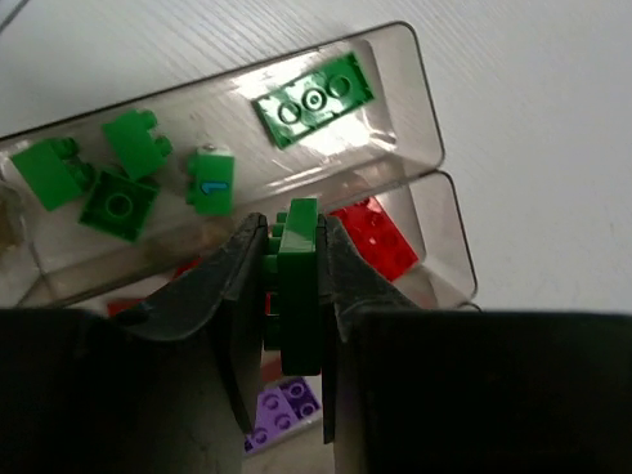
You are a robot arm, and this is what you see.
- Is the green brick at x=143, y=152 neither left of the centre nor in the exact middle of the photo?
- No.
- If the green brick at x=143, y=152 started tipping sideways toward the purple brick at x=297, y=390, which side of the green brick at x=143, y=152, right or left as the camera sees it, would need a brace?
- Right.
